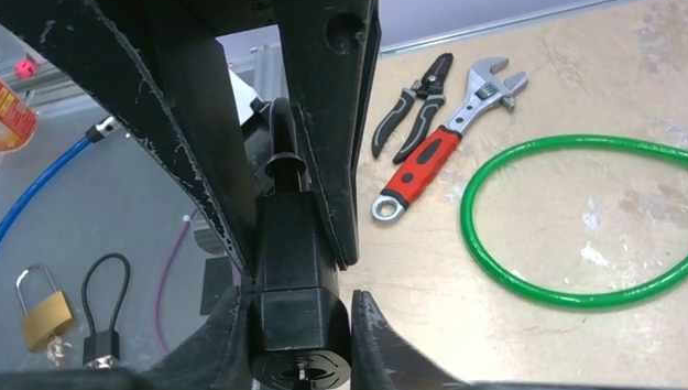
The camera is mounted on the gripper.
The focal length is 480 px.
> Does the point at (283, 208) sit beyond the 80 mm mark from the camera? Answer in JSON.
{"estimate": true}
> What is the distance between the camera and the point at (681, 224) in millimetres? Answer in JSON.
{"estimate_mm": 434}
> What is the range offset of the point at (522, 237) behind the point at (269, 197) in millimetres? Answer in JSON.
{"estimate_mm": 323}
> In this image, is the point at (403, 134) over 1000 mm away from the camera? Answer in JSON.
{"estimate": false}
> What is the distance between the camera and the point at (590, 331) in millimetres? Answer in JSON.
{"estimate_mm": 399}
